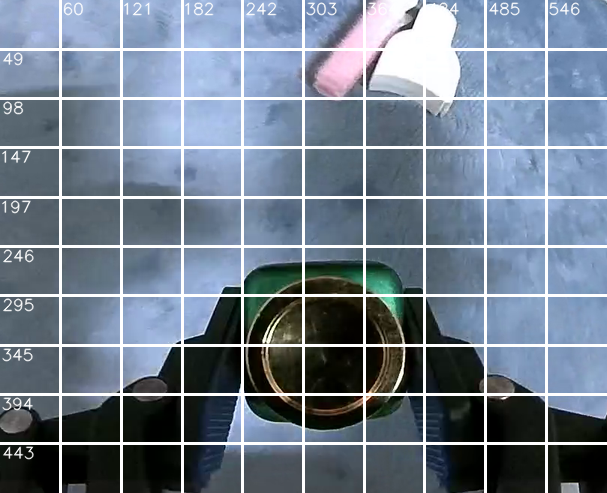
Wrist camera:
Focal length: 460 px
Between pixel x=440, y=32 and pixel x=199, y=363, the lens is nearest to pixel x=199, y=363.
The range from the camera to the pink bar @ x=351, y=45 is twenty-six centimetres.
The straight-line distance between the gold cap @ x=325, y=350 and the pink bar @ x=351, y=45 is twenty-two centimetres.
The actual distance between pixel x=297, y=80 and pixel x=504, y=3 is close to nineteen centimetres.
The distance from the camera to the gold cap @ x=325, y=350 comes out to nine centimetres.
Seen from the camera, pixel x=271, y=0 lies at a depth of twenty-nine centimetres.
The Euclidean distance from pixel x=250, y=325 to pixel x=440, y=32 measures twenty-six centimetres.
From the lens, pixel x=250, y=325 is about ten centimetres away.
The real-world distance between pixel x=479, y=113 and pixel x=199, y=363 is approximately twenty-six centimetres.
